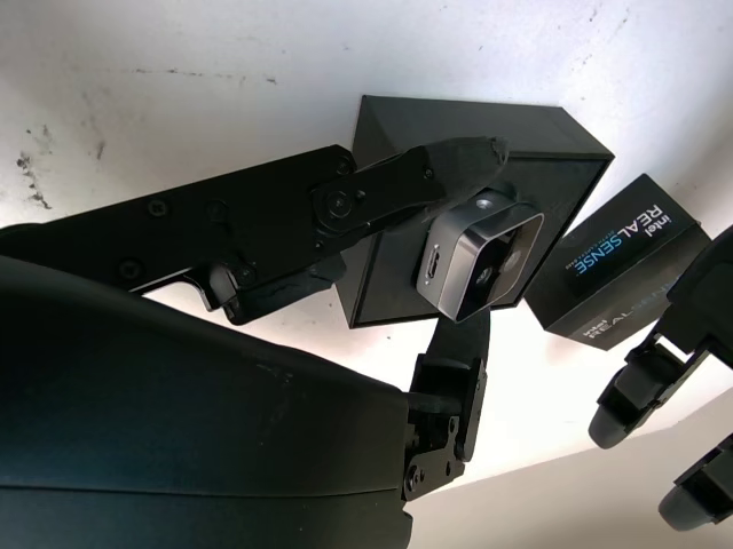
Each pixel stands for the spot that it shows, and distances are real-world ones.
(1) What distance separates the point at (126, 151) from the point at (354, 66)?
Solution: 3.2 inches
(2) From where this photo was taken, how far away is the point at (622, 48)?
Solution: Depth: 7.0 inches.
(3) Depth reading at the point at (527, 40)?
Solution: Roughly 6.4 inches from the viewpoint.
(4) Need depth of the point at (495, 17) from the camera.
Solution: 6.0 inches from the camera.
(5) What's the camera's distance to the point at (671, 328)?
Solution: Somewhere near 8.8 inches.
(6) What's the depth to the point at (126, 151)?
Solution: Close to 5.8 inches.
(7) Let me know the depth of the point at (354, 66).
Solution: It's roughly 6.0 inches from the lens.
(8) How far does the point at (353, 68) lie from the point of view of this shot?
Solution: I'd estimate 6.0 inches.
